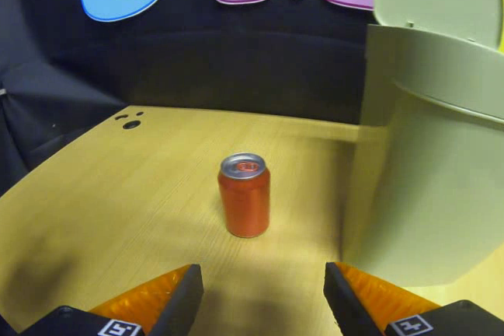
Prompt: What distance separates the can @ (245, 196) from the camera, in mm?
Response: Its depth is about 283 mm.

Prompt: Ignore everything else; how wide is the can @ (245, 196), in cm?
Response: It's about 5.8 cm across.

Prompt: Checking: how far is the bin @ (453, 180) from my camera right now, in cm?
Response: 13.2 cm, roughly.

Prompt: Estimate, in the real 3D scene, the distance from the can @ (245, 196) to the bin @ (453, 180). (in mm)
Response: About 214 mm.

